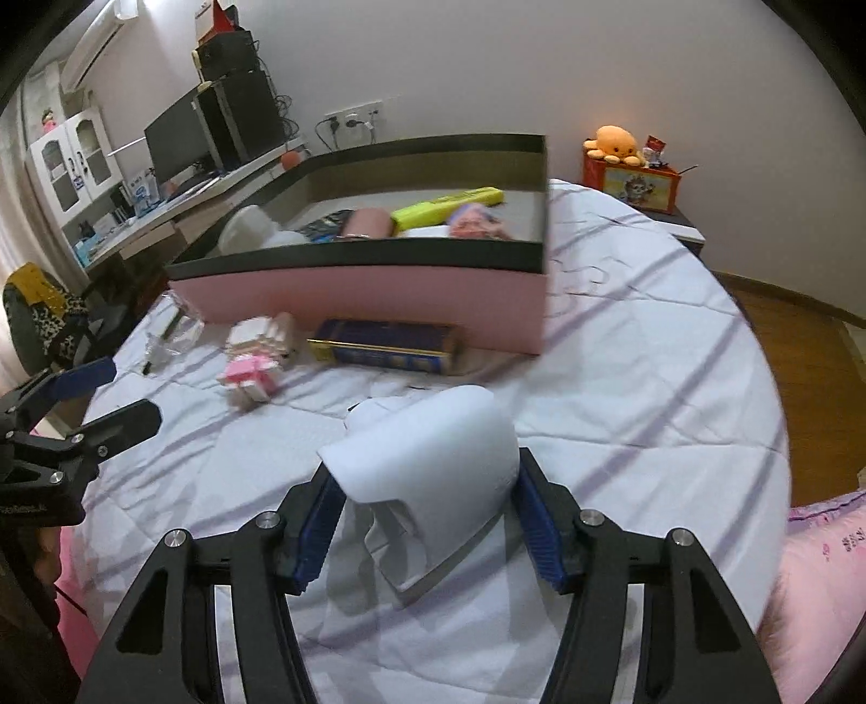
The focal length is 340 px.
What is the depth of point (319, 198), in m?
0.35
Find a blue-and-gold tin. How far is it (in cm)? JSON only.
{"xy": [390, 347], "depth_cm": 15.5}
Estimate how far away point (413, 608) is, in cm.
8.9
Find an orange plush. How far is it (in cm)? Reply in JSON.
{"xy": [615, 144], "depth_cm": 73.3}
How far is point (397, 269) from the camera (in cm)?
14.0
